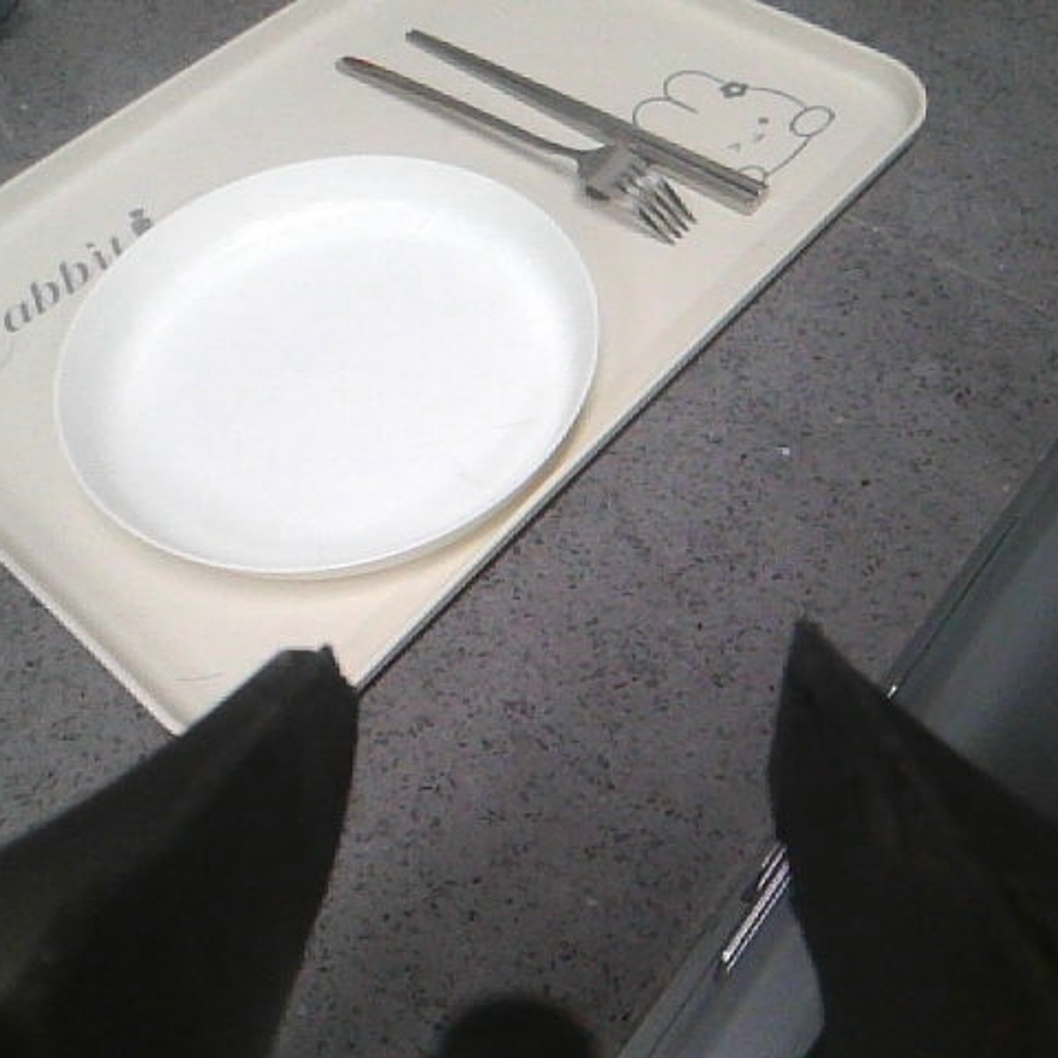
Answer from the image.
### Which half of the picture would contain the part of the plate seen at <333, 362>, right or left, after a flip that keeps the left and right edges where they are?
Left

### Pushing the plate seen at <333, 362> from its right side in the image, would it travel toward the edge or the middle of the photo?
The edge

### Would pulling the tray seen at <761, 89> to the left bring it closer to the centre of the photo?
Yes

